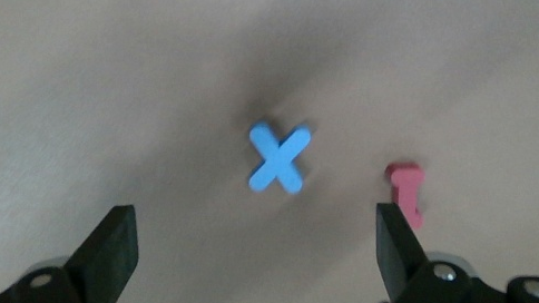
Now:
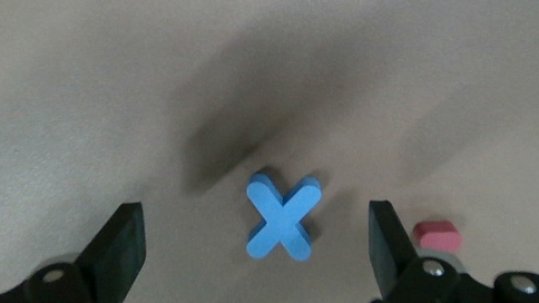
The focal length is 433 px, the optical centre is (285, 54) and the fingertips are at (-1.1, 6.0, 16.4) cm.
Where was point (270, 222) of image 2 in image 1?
[268, 160]
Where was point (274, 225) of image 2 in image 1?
[272, 163]
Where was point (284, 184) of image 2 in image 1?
[280, 129]
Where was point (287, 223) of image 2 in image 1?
[283, 161]
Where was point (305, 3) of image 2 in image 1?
out of view
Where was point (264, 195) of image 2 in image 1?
[264, 138]
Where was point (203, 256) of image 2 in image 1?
[212, 191]
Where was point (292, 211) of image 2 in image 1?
[287, 151]
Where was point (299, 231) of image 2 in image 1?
[292, 168]
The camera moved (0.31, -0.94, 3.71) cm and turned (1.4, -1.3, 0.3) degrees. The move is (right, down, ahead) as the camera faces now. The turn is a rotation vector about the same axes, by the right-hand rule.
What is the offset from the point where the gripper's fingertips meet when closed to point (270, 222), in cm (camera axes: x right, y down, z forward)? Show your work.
In image 1: (268, 160)
Lens distortion: small
Corrected for the turn = (268, 160) rotated by (-1.4, 1.3, -0.3) degrees = (278, 171)
Disparity in y = 171 - 222 = -51 px
Pixels from centre = 171 - 54 = 117 px
Depth = (focal length · move down - pixels from centre · move ahead) / disparity = (433 · (-0.94) - 117 · 3.71) / (-51) = (-407.02 - 434.07) / (-51) = -841.09 / (-51) = 16.5 cm
Right of the camera = (x - centre x) · depth / focal length = (270 - 285) · 16.5 / 433 = -0.6 cm
Down from the camera = (y - centre y) · depth / focal length = (222 - 54) · 16.5 / 433 = 6.4 cm
From the fingertips = (right, down, depth) - fingertips = (-0.6, 6.4, 16.5) - (-1.1, 6.0, 16.4) = (0.5, 0.4, 0.1) cm
Between the fingers? yes
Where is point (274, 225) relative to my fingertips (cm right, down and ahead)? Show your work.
In image 1: (272, 163)
Lens distortion: small
Corrected for the turn = (272, 163) rotated by (-1.4, 1.3, -0.3) degrees = (282, 174)
Disparity in y = 174 - 225 = -51 px
Pixels from centre = 174 - 54 = 120 px
Depth = (focal length · move down - pixels from centre · move ahead) / disparity = (433 · (-0.94) - 120 · 3.71) / (-51) = (-407.02 - 445.2) / (-51) = -852.22 / (-51) = 16.7 cm
Right of the camera = (x - centre x) · depth / focal length = (274 - 285) · 16.7 / 433 = -0.4 cm
Down from the camera = (y - centre y) · depth / focal length = (225 - 54) · 16.7 / 433 = 6.6 cm
From the fingertips = (right, down, depth) - fingertips = (-0.4, 6.6, 16.7) - (-1.1, 6.0, 16.4) = (0.7, 0.6, 0.3) cm
Between the fingers? yes
